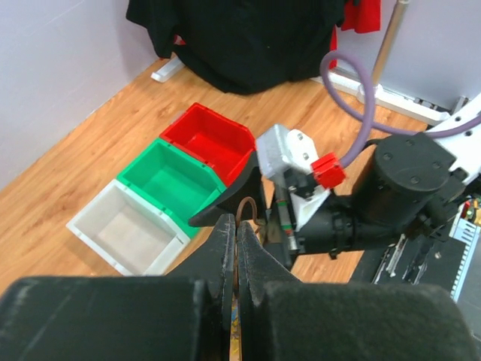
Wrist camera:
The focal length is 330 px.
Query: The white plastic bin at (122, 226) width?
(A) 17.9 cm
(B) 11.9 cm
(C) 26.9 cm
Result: B
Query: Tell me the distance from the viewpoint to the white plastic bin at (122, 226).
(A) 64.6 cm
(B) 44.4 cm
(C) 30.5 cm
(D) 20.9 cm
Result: A
